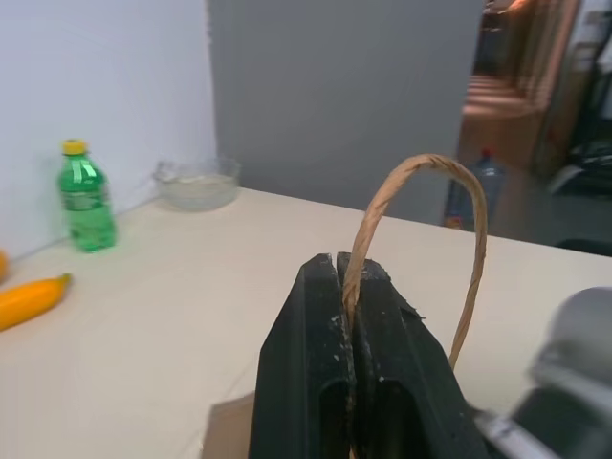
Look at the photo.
Input: Tell me the distance between the camera and pixel (221,113).
Output: 85.0 cm
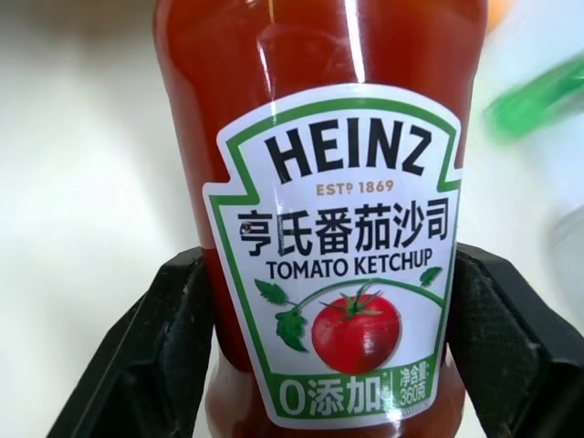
Input: Tell me the distance between the camera and pixel (340,265).
Output: 6.6 cm
